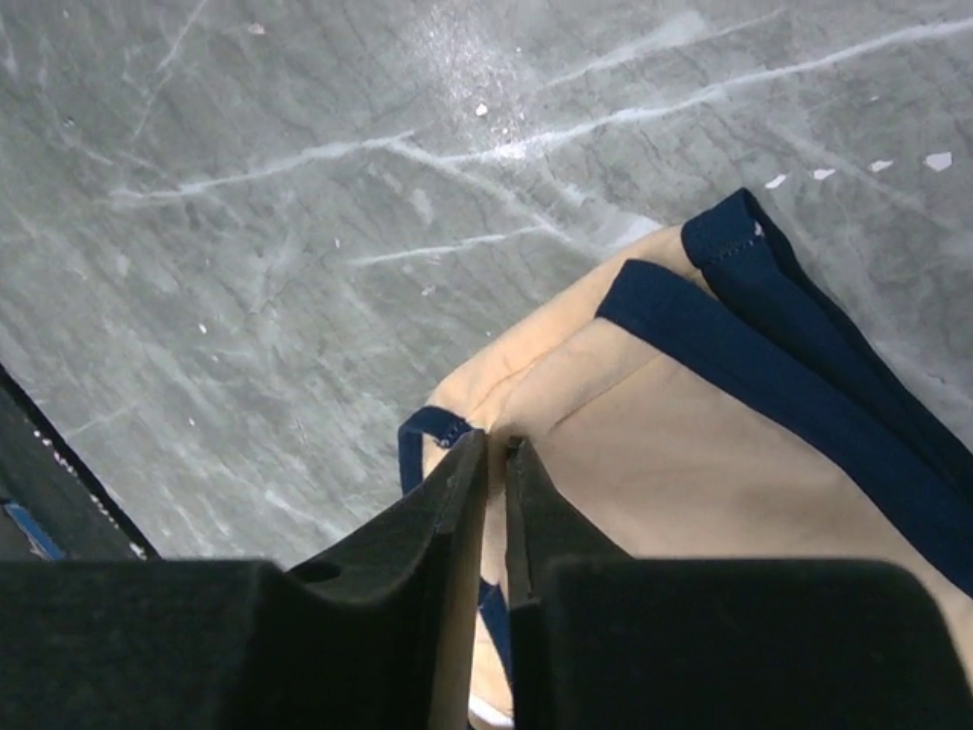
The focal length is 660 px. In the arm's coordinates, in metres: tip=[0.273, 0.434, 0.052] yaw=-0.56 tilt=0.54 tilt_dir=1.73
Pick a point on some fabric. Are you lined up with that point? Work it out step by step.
Fabric: at (738, 441)
Going straight down, the gripper lands at: (526, 402)
Error right in the picture: about 0.052 m
Error up in the picture: about -0.003 m
Picture right, in the arm's axes = (cos(yaw), sin(yaw)) = (cos(-0.56), sin(-0.56)) = (0.847, -0.531)
Picture up, in the arm's axes = (-sin(yaw), cos(yaw)) = (0.531, 0.847)
Move = error right * picture right + error up * picture up = 0.052 * (0.847, -0.531) + (-0.003) * (0.531, 0.847) = (0.042, -0.030) m
New position = tip + move = (0.273, 0.434) + (0.042, -0.030) = (0.315, 0.404) m
Length of the move = sqrt(0.042^2 + (-0.030)^2) = 0.052 m
Lined up (within 0.02 m)? 0.052 >= 0.02, so no
